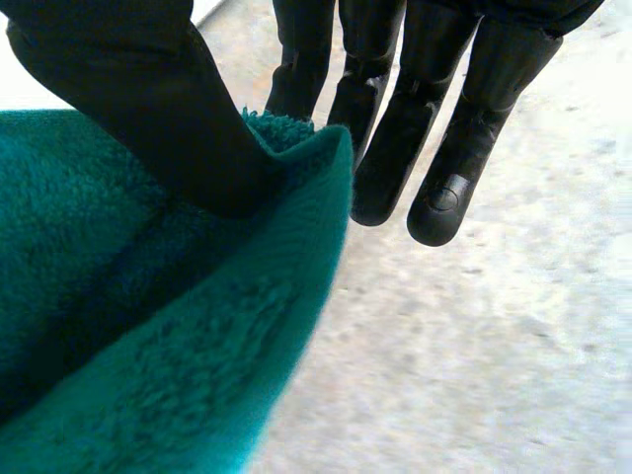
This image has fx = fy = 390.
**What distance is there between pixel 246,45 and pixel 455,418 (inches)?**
Just about 31.0 inches.

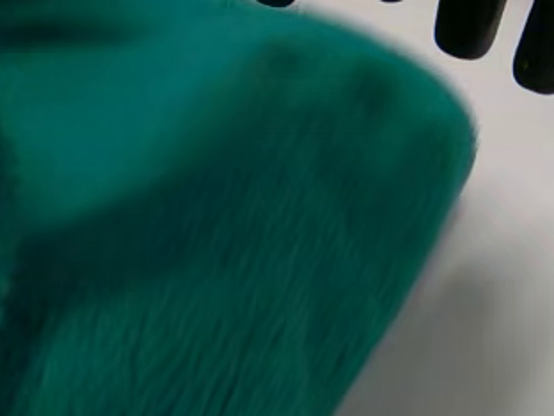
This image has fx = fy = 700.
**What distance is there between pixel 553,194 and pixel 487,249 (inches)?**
Just about 2.5 inches.

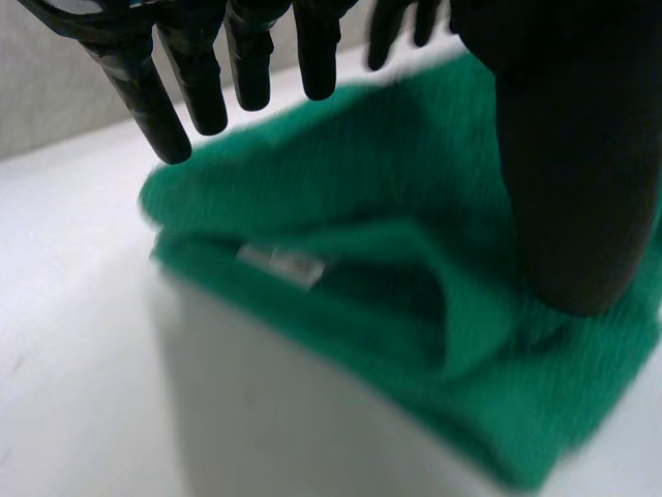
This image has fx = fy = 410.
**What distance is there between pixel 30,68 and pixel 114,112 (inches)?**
Just about 4.1 inches.

